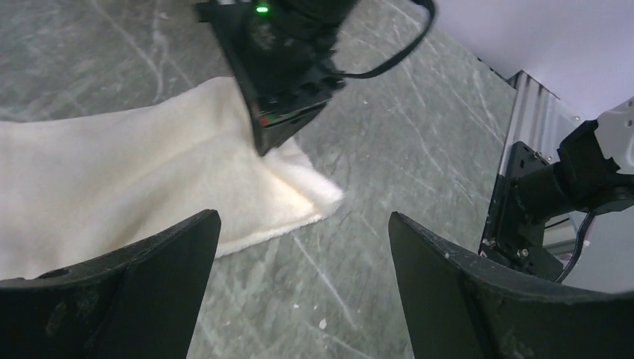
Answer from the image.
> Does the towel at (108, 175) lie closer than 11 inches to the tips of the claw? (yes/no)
yes
